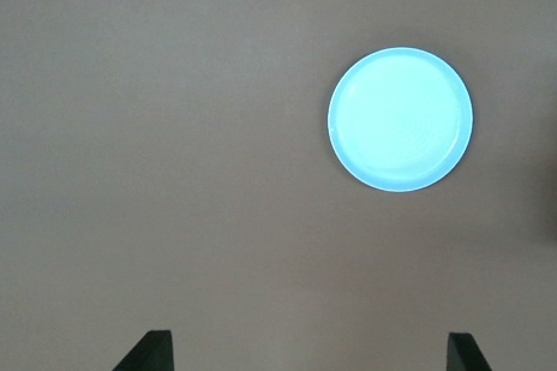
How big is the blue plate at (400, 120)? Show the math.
Physical span ≈ 18.6 cm
Edges: (328, 120), (472, 120)
Span in the image = 472 - 328 = 144 px
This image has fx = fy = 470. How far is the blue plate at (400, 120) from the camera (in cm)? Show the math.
Distance from the camera = focal length * physical span / span in the image = 470 * 18.6 / 144 = 60.7 cm
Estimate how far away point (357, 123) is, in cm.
61.5
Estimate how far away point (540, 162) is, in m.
0.61
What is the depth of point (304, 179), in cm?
64.2
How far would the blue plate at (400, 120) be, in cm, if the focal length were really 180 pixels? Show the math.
Distance from the camera = focal length * physical span / span in the image = 180 * 18.6 / 144 = 23.3 cm
